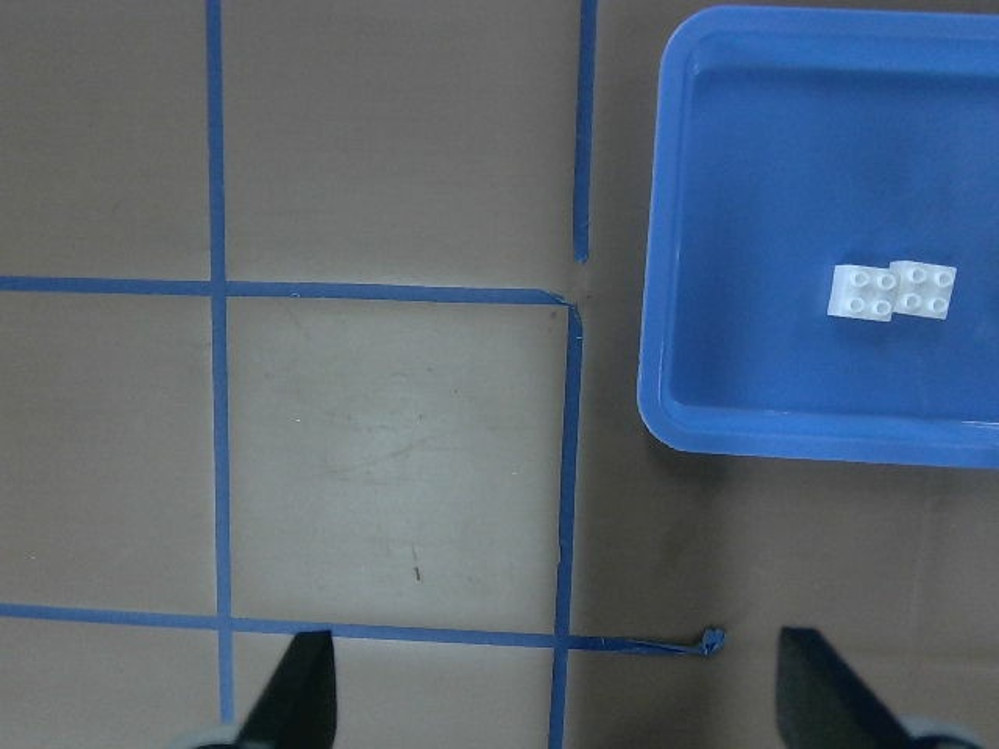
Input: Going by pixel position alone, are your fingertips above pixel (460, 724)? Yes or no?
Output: yes
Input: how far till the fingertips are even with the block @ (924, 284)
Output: about 291 millimeters
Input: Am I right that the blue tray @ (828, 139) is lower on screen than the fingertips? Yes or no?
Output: no
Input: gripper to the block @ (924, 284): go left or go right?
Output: right
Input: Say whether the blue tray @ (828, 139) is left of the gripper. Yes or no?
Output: no
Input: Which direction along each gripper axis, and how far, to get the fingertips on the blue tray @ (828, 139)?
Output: 192 millimeters right, 175 millimeters up, 313 millimeters forward
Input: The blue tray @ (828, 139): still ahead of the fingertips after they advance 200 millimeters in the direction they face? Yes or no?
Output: yes
